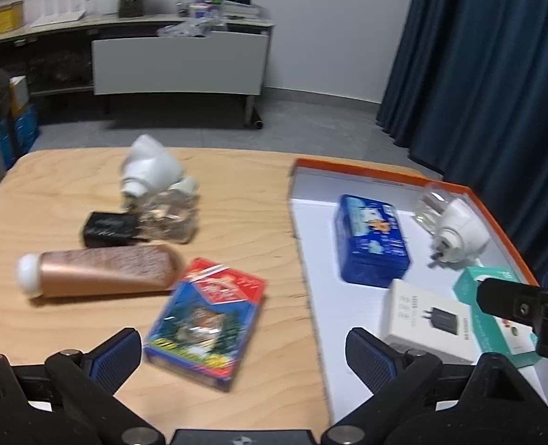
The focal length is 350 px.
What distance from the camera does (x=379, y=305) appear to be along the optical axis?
11.01 inches

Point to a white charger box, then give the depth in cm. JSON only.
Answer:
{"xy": [429, 322], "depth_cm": 23.9}

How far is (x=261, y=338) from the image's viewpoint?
0.780 ft

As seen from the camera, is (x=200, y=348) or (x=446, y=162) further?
(x=446, y=162)

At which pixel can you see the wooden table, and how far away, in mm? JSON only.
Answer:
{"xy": [12, 307], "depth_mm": 207}

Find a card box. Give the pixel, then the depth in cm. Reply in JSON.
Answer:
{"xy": [206, 324], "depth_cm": 21.6}

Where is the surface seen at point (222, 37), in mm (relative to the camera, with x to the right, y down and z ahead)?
(-161, -635, 1068)

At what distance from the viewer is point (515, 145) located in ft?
3.21

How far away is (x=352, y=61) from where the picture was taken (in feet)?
5.43

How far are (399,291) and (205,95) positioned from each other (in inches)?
61.83

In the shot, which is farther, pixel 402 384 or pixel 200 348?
pixel 200 348

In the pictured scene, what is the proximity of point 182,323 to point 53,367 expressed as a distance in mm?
139

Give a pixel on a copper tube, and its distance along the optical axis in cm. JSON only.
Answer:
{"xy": [101, 270], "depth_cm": 22.8}

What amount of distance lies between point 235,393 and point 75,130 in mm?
1356

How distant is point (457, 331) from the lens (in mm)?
235

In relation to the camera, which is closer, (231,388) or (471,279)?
(231,388)

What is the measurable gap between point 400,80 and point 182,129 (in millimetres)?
1061

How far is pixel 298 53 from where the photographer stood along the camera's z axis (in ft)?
5.26

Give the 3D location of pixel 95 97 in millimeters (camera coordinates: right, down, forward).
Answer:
(-842, -624, 1459)

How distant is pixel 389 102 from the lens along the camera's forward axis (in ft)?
5.42

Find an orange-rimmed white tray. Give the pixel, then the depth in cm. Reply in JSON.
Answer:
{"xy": [363, 310], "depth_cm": 27.2}

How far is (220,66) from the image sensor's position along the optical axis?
113.4 centimetres

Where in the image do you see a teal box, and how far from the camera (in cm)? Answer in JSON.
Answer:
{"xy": [499, 331], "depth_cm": 23.8}
